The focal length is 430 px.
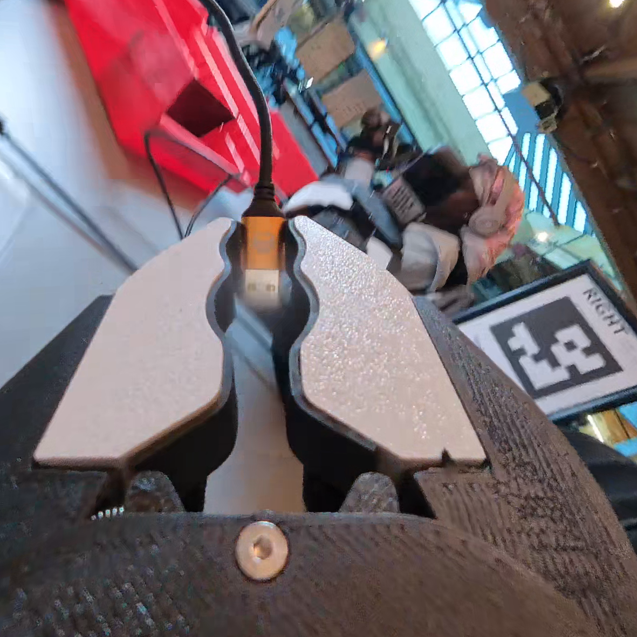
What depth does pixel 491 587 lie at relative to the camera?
55 mm

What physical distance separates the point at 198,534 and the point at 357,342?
0.144ft

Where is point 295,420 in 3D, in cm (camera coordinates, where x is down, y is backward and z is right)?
(1.7, -7.8, -0.5)

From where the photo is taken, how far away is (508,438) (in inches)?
2.93

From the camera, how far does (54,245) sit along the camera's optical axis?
0.25 meters

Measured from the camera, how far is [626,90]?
4.31 metres

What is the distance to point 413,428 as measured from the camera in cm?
7.4

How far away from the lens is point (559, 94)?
4.34m

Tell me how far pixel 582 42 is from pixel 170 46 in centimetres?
562.5

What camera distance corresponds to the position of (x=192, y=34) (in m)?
0.58

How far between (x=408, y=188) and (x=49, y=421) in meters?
0.39

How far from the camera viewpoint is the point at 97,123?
364 millimetres

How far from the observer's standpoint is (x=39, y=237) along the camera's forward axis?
24.2 centimetres

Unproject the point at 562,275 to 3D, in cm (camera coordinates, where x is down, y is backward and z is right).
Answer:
(-9.2, -88.5, 45.0)

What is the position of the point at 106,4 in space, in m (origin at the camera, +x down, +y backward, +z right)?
(-0.326, -0.382, -0.220)
